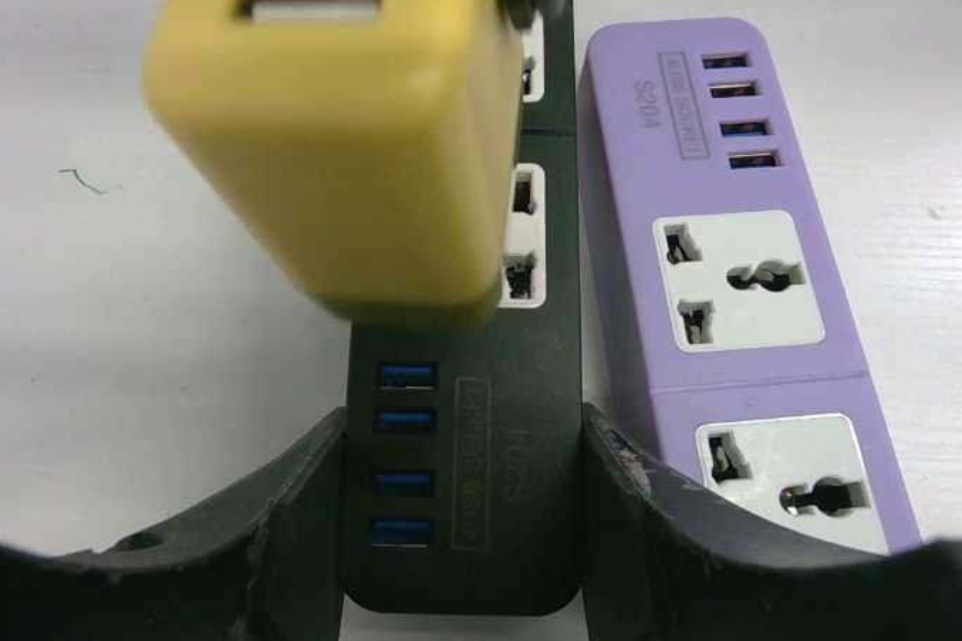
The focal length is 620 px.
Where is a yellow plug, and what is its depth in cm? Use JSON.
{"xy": [336, 104], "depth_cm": 4.2}
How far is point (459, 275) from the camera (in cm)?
6.1
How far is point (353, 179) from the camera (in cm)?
4.8
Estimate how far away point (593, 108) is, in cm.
16.0
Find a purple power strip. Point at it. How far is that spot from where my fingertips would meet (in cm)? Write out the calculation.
Where the fingertips would meet: at (464, 417), depth ~ 14.9 cm
Purple power strip: at (691, 154), depth ~ 15.0 cm
Forward = object depth - fingertip depth = 15.0 - 14.9 = 0.1 cm
Right of the fingertips ~ 5.6 cm
Down from the fingertips ~ -6.4 cm
Total distance = sqrt(forward**2 + right**2 + down**2) = sqrt(0.1**2 + 5.6**2 + (-6.4)**2) = 8.5 cm
